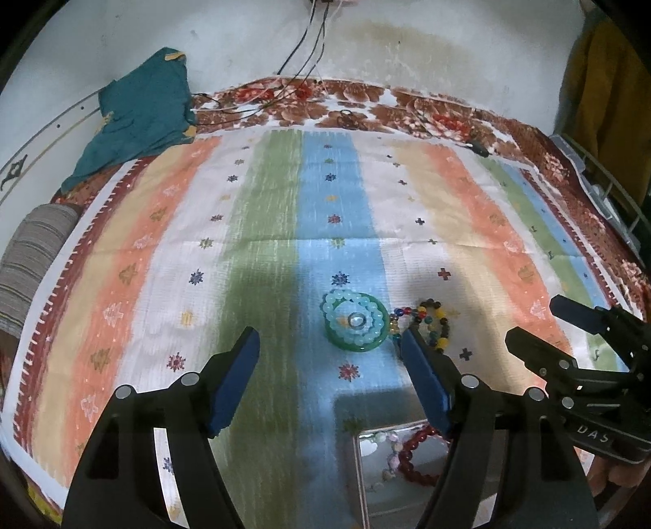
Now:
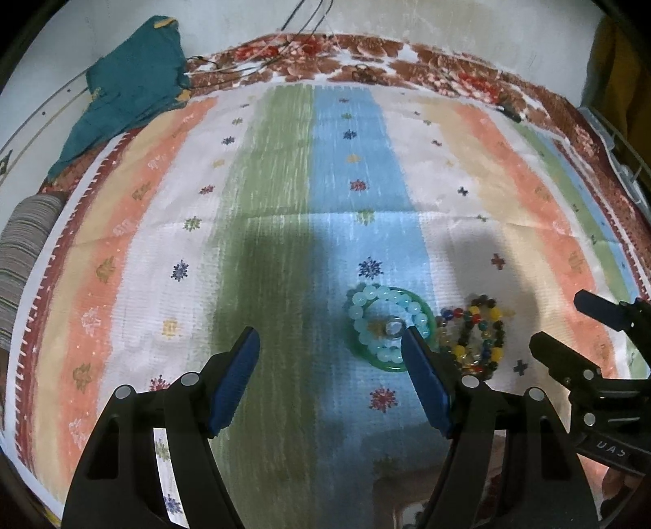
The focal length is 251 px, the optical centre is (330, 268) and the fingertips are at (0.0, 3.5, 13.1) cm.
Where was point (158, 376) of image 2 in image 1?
[176, 353]
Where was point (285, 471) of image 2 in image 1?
[273, 422]
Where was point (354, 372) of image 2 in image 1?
[326, 351]
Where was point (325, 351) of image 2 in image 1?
[305, 335]
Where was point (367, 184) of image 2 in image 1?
[341, 218]
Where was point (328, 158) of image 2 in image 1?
[312, 198]
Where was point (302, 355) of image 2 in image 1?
[288, 335]
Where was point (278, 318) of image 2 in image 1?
[271, 311]
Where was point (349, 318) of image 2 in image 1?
[323, 312]
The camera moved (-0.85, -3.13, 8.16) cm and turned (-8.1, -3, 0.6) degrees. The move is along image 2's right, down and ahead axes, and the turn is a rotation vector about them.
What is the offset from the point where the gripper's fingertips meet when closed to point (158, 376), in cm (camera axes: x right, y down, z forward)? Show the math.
Match in image 1: (176, 353)
Lens distortion: too large to triangulate
Depth by eye ≈ 16.5 cm
Right of the camera ≈ -14.9 cm
Down from the camera ≈ 9.3 cm
Offset = (right, down, depth) - fingertips = (-14.9, 9.3, 16.5) - (0.0, 3.5, 13.1) = (-14.9, 5.8, 3.4) cm
Would the fingertips close on that exact spot? no
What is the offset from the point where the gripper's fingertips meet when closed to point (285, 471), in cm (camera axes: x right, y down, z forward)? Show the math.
Match in image 1: (273, 422)
Lens distortion: too large to triangulate
Depth by eye ≈ 13.7 cm
Right of the camera ≈ -3.3 cm
Down from the camera ≈ 14.9 cm
Offset = (right, down, depth) - fingertips = (-3.3, 14.9, 13.7) - (0.0, 3.5, 13.1) = (-3.3, 11.4, 0.6) cm
Would the fingertips close on that exact spot? no
